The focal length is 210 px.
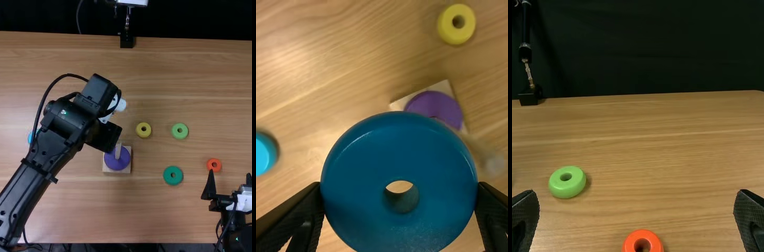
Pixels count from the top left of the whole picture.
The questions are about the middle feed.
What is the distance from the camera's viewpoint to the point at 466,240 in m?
0.319

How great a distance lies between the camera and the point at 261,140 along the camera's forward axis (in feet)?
0.924

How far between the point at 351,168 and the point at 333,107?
0.734ft

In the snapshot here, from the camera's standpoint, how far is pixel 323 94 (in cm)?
28.7

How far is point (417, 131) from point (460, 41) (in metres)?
0.234

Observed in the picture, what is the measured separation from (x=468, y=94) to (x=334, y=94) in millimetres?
187

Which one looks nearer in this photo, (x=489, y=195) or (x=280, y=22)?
(x=489, y=195)

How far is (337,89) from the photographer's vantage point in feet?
0.938

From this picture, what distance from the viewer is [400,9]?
267 millimetres

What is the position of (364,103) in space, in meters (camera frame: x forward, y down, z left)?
(0.288, -0.032, 0.024)

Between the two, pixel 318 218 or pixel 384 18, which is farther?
pixel 384 18

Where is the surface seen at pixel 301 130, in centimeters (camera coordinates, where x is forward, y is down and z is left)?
(29.6, 0.7, 11.2)

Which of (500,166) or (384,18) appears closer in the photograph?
(384,18)

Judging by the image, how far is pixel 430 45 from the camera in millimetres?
274

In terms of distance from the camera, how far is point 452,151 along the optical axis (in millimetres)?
74

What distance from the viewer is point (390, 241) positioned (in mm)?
83
